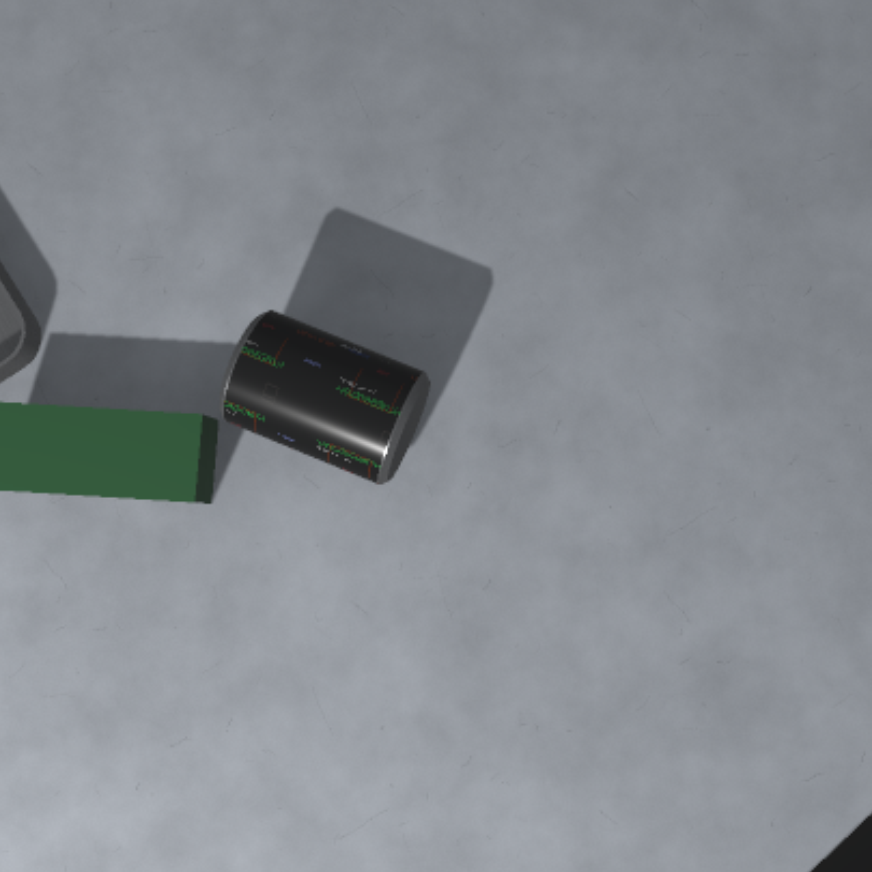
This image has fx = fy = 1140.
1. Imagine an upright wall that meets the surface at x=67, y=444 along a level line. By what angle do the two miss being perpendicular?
0 deg
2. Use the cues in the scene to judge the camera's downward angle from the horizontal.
84 deg
